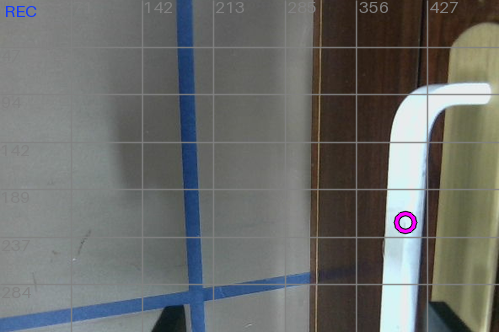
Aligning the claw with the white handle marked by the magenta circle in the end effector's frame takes 3.4 centimetres right and 4.2 centimetres up.
